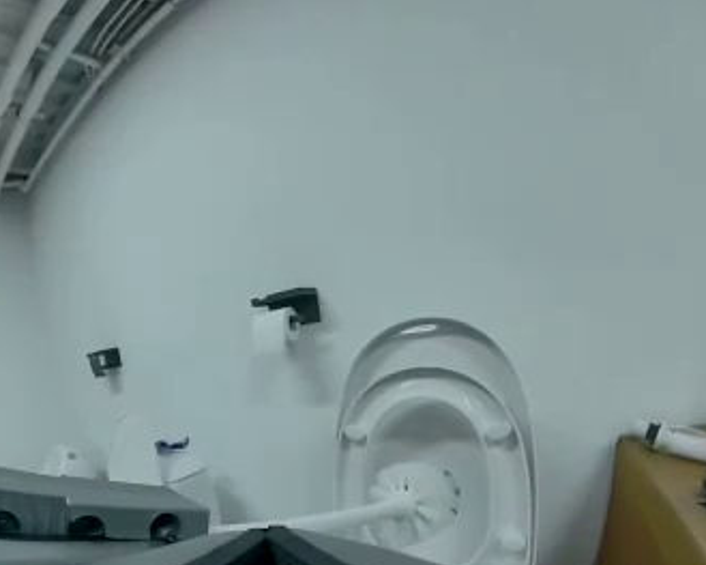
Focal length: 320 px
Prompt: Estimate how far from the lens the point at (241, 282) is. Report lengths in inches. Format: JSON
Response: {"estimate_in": 41.5}

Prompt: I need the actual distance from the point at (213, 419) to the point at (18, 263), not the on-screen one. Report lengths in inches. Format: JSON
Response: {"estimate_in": 87.9}

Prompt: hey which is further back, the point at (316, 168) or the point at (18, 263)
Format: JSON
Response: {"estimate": "point at (18, 263)"}

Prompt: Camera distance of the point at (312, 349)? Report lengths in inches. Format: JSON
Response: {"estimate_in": 37.3}

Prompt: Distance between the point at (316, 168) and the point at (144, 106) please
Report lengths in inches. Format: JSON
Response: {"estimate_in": 40.6}

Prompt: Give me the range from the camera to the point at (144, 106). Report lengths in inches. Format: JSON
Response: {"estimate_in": 51.4}

